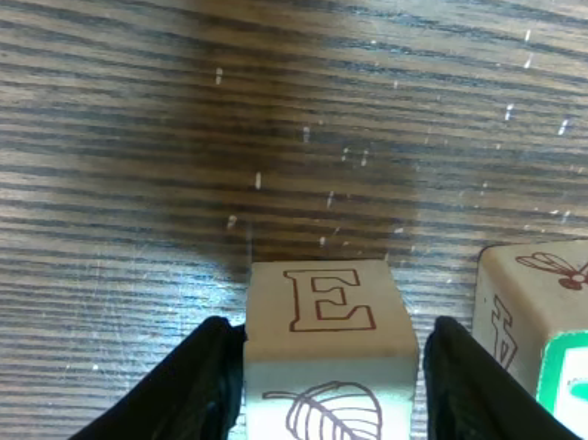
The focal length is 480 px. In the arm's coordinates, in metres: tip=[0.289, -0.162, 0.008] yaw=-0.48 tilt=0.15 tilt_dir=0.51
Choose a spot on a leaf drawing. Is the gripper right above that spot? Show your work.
Leaf drawing: pixel (335, 412)
Where the gripper would land: (315, 345)
Gap right in the picture ≈ 0.003 m
Gap up in the picture ≈ -0.002 m
Picture right, in the arm's axes = (cos(yaw), sin(yaw)) = (cos(-0.48), sin(-0.48)) = (0.887, -0.462)
Picture up, in the arm's axes = (-sin(yaw), cos(yaw)) = (0.462, 0.887)
Move = gap right × picture right + gap up × picture up = 0.003 × (0.887, -0.462) + (-0.002) × (0.462, 0.887) = (0.002, -0.003) m
Target = tip + move = (0.289, -0.162) + (0.002, -0.003) = (0.291, -0.165) m
Length of the move = √(0.002² + (-0.003)²) = 0.004 m
Lined up (within 0.02 m)? 0.004 < 0.02, so yes
